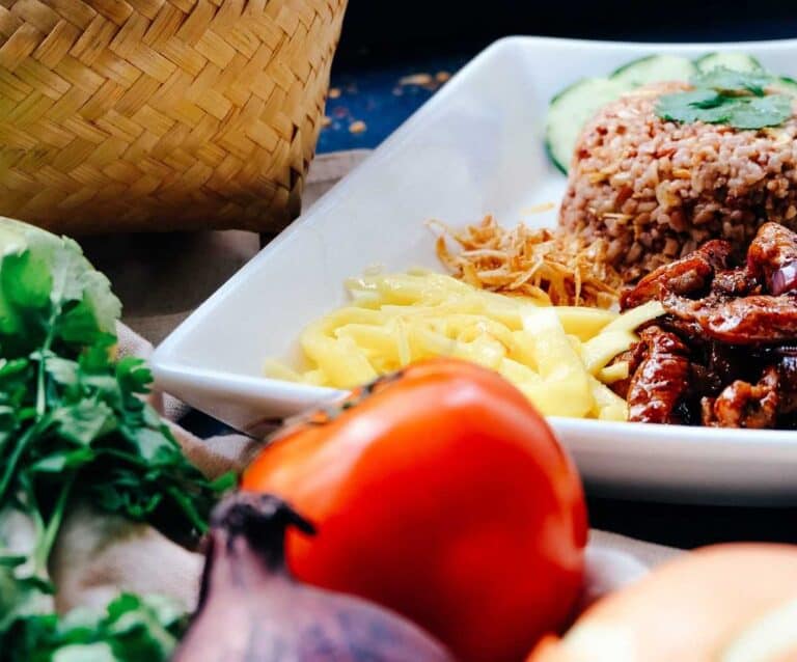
distance camera the spot at (308, 225)
50.1 centimeters
distance camera the glazed chicken piece at (681, 275)
46.5 centimeters
distance camera the spot at (72, 103)
46.6 centimeters
